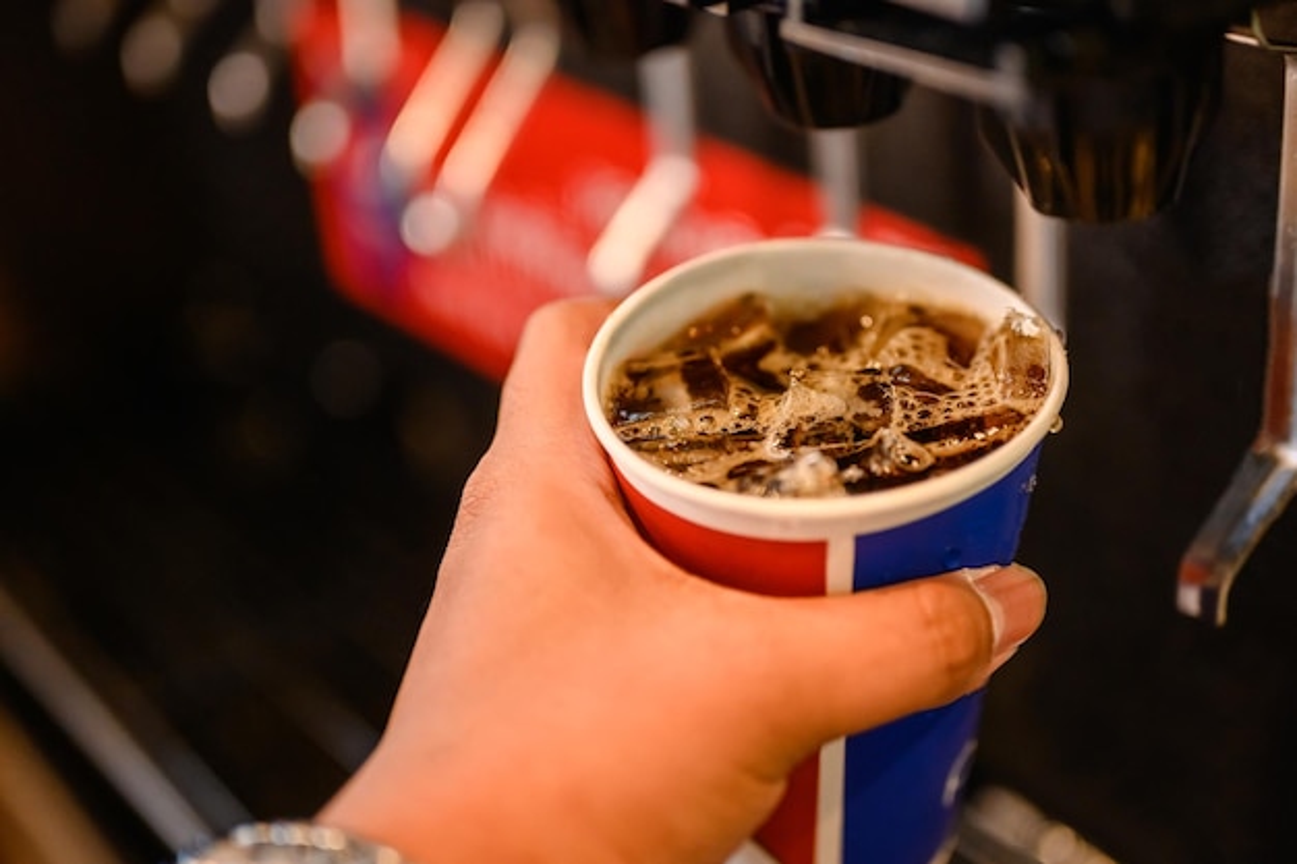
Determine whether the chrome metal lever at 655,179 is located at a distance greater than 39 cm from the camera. Yes
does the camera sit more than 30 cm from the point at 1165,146 Yes
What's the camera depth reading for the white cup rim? Around 42.9 cm
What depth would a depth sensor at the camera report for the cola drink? Around 41.2 cm
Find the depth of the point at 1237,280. Around 48.9 cm
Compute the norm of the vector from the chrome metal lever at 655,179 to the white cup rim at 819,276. Around 25.2 cm
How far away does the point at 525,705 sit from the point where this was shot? Around 37.3 cm
